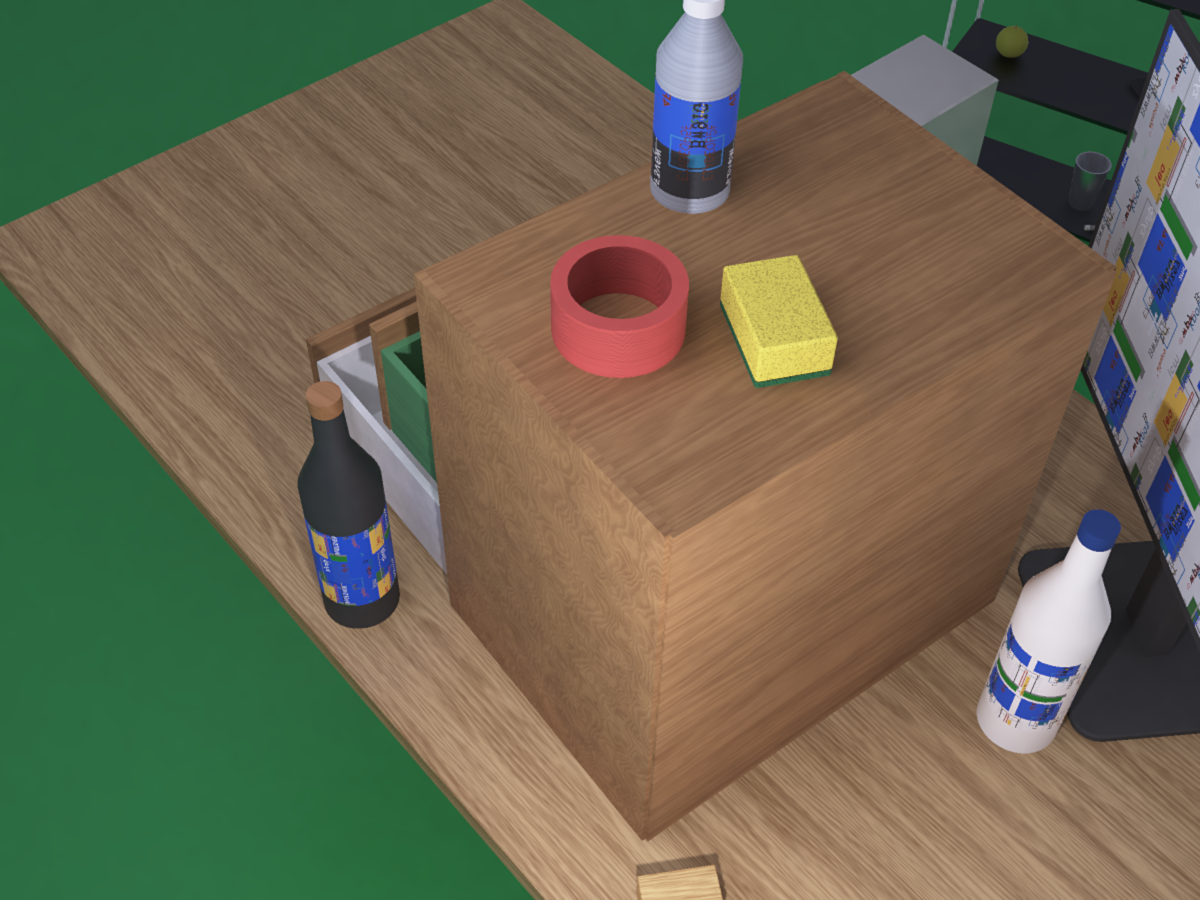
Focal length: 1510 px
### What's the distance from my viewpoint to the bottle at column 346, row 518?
1.35 m.

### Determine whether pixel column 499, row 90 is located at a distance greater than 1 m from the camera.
Yes.

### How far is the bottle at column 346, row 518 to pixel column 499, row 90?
0.89 m.

